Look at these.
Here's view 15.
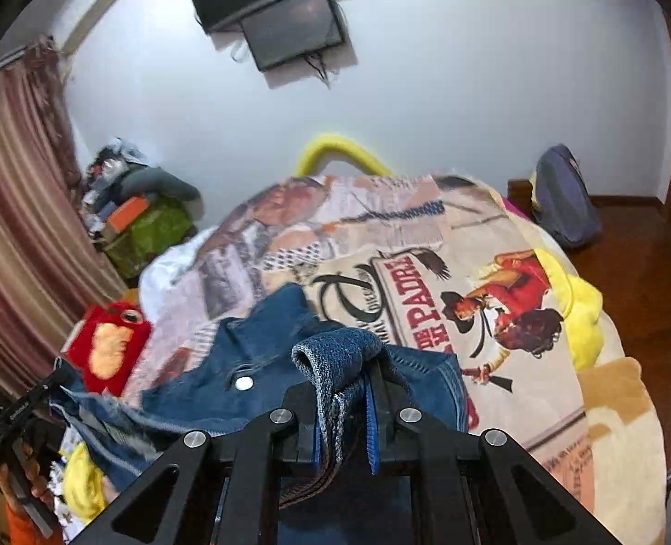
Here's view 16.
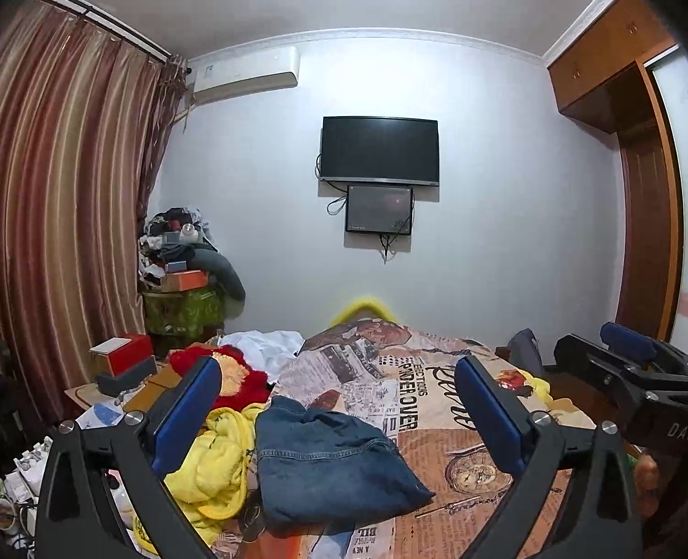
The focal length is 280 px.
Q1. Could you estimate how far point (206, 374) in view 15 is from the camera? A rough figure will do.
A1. 36 centimeters

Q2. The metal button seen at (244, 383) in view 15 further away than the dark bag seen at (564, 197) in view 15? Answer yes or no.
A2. no

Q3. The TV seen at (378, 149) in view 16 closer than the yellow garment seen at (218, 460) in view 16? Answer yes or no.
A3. no

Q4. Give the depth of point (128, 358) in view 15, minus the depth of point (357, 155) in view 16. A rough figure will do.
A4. -110 centimeters

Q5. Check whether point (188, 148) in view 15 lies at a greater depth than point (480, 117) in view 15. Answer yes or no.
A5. yes

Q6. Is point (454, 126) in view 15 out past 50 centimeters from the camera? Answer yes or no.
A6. yes

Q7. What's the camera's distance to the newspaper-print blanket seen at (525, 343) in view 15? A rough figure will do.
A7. 26 centimeters

